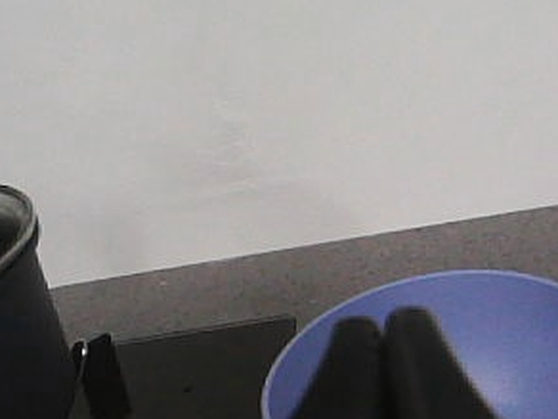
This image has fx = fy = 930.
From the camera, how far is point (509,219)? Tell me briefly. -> Depth: 25.2 in.
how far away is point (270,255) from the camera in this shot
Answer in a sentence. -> It's roughly 26.7 in from the lens.
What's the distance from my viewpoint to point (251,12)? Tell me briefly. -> Approximately 24.2 in.
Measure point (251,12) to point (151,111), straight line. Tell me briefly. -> Looks like 3.8 in.
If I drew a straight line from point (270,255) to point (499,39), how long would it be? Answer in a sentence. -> The distance is about 8.7 in.
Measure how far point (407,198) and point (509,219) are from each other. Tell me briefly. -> Roughly 2.9 in in a straight line.
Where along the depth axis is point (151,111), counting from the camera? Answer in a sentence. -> The camera is 25.5 in from point (151,111).
